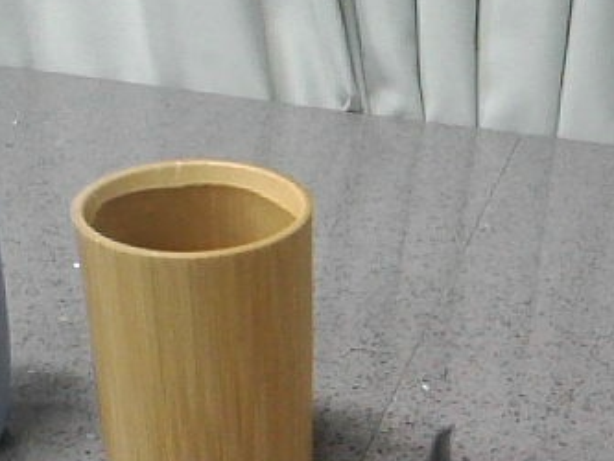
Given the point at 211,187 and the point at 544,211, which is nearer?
the point at 211,187

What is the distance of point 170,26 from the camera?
0.87m

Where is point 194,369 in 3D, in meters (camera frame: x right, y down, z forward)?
(-0.038, 0.047, 0.309)

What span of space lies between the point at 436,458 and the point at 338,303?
39.5cm

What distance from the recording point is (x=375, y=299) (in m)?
0.53

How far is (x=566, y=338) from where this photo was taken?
19.04 inches

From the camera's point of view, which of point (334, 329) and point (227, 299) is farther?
point (334, 329)

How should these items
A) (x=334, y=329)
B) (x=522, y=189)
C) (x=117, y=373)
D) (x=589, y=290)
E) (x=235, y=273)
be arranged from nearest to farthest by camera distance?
(x=235, y=273), (x=117, y=373), (x=334, y=329), (x=589, y=290), (x=522, y=189)

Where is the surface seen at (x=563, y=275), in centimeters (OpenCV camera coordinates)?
(15.8, 2.7, 54.8)

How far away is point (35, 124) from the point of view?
0.80 meters

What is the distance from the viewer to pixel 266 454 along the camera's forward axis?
333 mm

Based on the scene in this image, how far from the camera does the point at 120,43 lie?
903mm

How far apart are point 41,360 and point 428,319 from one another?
203mm

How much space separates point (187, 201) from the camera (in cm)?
36.4

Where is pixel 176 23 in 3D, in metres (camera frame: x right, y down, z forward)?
(-0.118, -0.189, 0.870)

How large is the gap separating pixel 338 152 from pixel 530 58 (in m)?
0.18

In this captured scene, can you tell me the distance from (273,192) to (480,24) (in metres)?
0.47

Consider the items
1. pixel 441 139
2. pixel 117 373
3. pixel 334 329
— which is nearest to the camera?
pixel 117 373

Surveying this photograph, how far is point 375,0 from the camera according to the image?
784 millimetres

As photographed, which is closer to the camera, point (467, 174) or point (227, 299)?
point (227, 299)

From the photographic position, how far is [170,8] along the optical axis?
86.5 centimetres

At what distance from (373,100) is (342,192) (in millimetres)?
187

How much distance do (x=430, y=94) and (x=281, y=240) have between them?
53.1 centimetres
